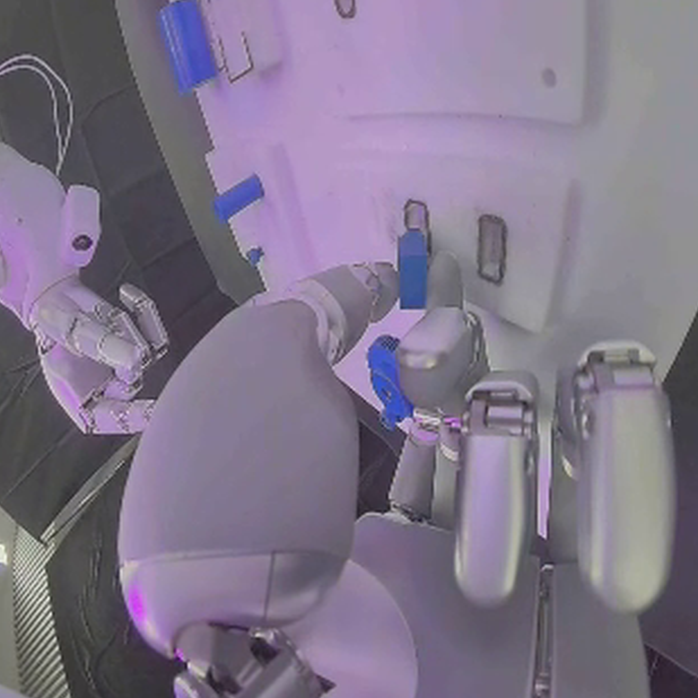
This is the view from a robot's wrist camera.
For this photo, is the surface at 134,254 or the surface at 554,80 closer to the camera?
the surface at 554,80
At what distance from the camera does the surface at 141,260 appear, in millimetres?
953 millimetres
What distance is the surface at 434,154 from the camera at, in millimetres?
110 millimetres
